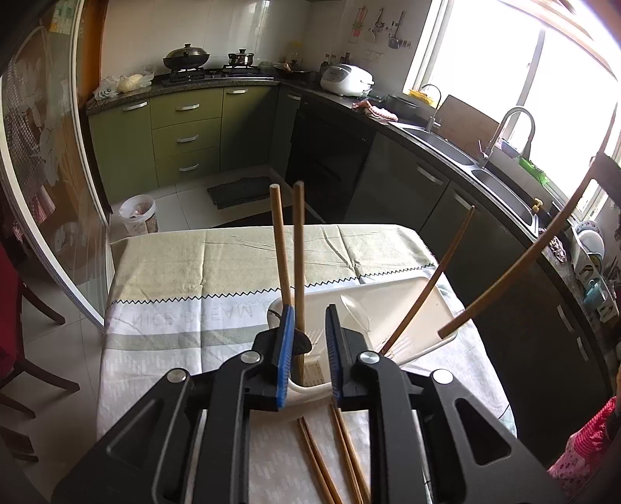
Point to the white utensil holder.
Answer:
(372, 306)

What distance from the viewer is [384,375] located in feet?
0.225

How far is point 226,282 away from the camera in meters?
0.333

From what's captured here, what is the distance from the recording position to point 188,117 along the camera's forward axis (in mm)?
1164

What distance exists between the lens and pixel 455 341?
0.332 meters

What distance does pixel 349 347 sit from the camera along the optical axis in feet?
0.284

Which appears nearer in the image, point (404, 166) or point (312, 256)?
point (312, 256)

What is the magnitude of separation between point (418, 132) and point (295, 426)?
1.299 metres

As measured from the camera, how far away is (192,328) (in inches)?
10.78

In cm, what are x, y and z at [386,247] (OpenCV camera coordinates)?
(15.4, -1.3, 45.4)

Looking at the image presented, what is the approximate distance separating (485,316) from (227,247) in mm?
977

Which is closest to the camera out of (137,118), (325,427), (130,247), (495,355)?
(325,427)

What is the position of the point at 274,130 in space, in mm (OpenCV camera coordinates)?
(-244, -904, 1566)

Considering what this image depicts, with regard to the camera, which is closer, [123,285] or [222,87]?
[123,285]

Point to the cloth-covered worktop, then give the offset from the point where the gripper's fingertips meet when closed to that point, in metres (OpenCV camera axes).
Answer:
(193, 271), offset (-0.173, -0.009, 0.201)

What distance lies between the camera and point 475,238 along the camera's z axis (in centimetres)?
73.2

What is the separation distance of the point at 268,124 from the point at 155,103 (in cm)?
82.4

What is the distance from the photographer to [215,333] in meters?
0.278

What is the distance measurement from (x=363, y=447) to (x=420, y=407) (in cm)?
23.5
